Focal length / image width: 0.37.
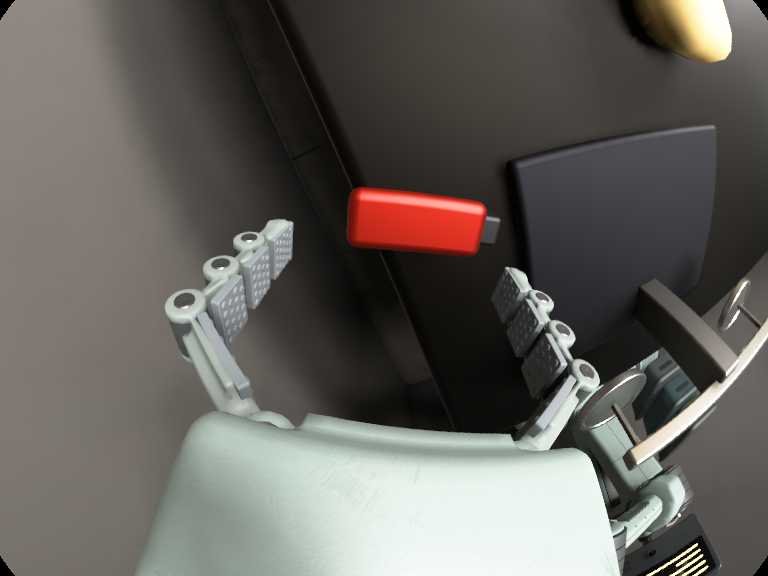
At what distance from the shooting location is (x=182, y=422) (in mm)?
222

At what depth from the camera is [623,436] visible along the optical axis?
452mm

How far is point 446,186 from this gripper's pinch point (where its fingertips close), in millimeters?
93

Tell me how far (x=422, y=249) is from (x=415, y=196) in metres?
0.032

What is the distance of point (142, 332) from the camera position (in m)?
0.214

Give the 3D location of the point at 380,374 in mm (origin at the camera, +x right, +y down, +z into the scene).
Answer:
(-14, 342, 1081)

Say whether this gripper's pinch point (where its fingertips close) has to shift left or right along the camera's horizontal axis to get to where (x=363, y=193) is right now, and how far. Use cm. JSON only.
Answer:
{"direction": "left", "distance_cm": 1.9}

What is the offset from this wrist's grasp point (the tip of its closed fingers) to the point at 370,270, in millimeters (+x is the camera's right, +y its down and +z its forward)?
(-62, -55, 969)

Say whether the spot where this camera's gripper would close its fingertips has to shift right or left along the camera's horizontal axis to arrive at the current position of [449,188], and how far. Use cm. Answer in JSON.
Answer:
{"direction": "right", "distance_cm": 4.2}

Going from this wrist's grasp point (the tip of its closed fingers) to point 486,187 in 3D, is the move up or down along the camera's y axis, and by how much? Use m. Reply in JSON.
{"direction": "up", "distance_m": 0.065}

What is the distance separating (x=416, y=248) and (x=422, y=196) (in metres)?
0.031

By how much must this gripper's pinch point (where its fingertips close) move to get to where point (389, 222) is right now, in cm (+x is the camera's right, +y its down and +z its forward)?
(-0.5, -2.2, 0.4)

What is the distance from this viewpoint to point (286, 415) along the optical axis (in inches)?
16.32

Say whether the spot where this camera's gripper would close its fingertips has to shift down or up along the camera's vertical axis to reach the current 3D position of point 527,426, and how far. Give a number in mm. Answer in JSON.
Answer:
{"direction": "down", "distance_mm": 56}

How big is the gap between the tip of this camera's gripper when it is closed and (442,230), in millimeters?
33

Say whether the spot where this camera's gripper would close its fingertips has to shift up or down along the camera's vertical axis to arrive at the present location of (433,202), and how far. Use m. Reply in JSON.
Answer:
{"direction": "up", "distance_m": 0.033}

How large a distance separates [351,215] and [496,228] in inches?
3.53

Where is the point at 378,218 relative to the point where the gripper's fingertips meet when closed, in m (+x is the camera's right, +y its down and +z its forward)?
(-0.011, -0.024, 0.003)

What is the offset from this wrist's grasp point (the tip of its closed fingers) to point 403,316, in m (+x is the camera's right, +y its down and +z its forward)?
(0.079, 0.141, 1.098)

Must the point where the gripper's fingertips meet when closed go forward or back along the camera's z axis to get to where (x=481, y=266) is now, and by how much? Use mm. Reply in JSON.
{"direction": "forward", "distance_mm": 93}
